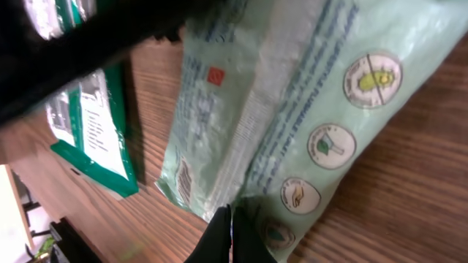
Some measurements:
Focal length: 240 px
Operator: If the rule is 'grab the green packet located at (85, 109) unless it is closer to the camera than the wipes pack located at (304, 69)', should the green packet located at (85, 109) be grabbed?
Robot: yes
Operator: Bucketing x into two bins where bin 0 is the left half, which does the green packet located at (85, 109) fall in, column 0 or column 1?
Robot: column 0
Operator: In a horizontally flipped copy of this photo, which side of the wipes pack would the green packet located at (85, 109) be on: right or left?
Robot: right
